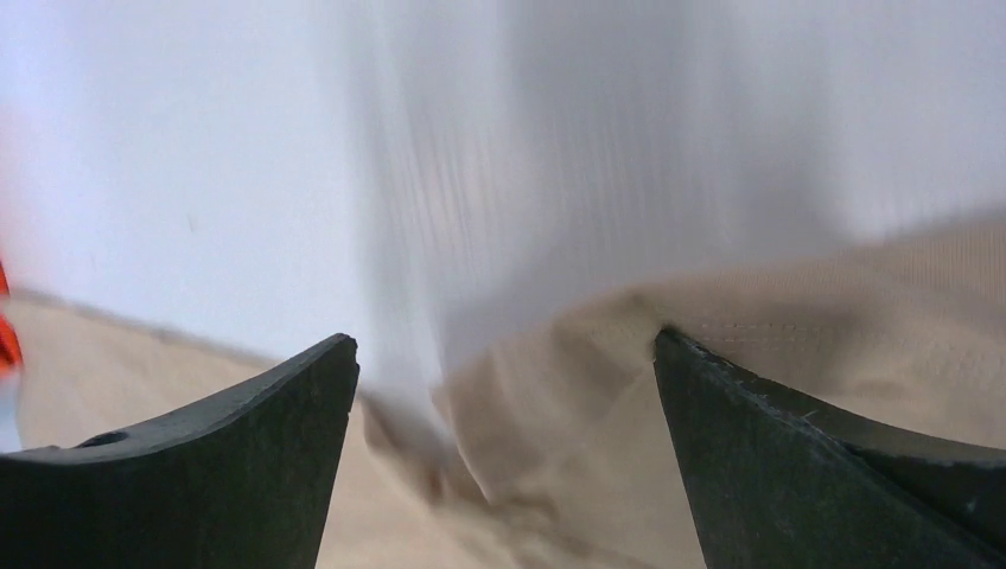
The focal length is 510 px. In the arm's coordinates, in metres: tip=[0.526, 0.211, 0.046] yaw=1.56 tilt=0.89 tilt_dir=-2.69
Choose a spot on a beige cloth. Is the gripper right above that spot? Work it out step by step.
Beige cloth: pixel (871, 326)
Where the gripper would land: (549, 327)
Gap right in the image ≈ 0.092 m
Gap up in the image ≈ 0.008 m
Image right, in the arm's axes = (cos(yaw), sin(yaw)) = (cos(1.56), sin(1.56)) = (0.011, 1.000)
Image up, in the arm's axes = (-sin(yaw), cos(yaw)) = (-1.000, 0.011)
Move = gap right × image right + gap up × image up = 0.092 × (0.011, 1.000) + 0.008 × (-1.000, 0.011) = (-0.007, 0.092) m
Target = tip + move = (0.526, 0.211) + (-0.007, 0.092) = (0.519, 0.303) m
Length of the move = √((-0.007)² + 0.092²) = 0.092 m
Lined up (within 0.02 m)? 0.092 ≥ 0.02, so no
